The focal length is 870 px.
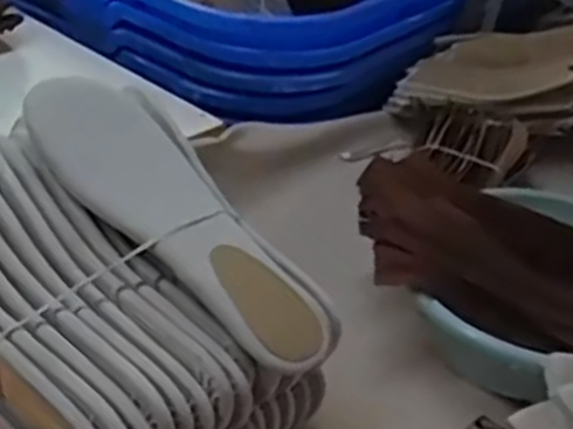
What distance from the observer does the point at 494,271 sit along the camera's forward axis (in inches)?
24.60

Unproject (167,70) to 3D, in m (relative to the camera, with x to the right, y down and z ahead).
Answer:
(-0.119, -0.142, 0.870)

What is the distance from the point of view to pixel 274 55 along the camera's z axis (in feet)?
2.687

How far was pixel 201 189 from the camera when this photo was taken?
21.41 inches

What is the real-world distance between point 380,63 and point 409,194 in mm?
326

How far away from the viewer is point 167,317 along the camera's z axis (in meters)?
0.492

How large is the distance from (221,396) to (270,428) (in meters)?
0.082

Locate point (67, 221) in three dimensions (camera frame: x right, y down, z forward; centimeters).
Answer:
(-12.9, 0.4, 50.4)

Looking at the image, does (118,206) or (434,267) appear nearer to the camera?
(118,206)

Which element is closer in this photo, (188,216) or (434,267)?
(188,216)

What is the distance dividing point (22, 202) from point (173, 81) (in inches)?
15.34

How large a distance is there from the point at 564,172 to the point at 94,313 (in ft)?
1.913

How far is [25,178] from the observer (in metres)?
0.509

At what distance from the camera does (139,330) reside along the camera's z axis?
0.482m

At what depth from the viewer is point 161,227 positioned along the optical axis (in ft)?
1.662

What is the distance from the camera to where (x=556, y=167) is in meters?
0.911

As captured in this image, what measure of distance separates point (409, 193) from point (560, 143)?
360 mm

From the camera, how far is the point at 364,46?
898 millimetres

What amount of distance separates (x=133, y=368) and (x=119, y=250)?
0.079 meters

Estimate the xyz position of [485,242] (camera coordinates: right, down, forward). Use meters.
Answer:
(0.140, 0.021, 0.629)

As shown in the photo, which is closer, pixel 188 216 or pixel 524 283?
pixel 188 216
